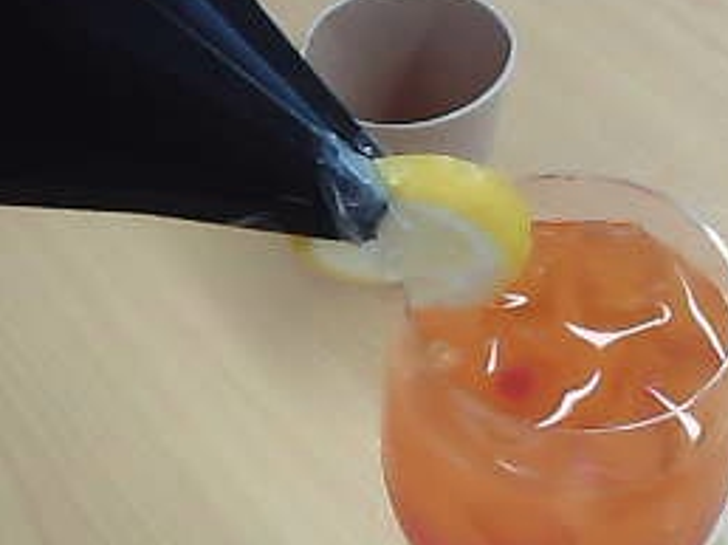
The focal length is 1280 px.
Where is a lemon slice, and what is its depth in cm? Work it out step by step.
Location: (455, 238)
Endpoints: (379, 230), (529, 230)
Span in pixels = 529 − 379 = 150 px
Physical span ≈ 2.8 cm
Distance from the camera = focal length × physical span ÷ span in pixels = 1280 × 2.8 ÷ 150 = 23.9 cm
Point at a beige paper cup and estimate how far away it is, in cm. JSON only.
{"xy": [419, 55], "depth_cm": 48.1}
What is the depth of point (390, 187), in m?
0.219
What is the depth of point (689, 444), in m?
0.242
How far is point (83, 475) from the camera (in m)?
0.464
